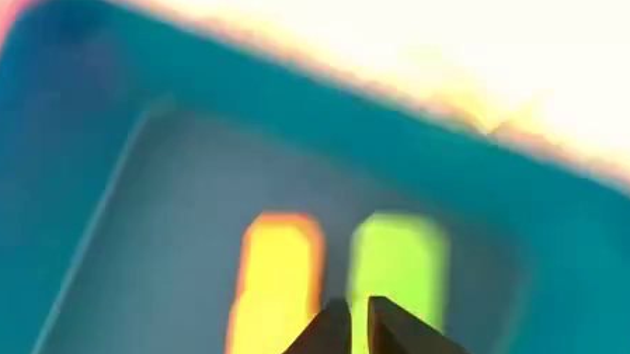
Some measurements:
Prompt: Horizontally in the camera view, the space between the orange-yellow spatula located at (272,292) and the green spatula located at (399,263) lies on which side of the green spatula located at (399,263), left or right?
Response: Left

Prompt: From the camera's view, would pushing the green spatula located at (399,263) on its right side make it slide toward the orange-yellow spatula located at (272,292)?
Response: Yes

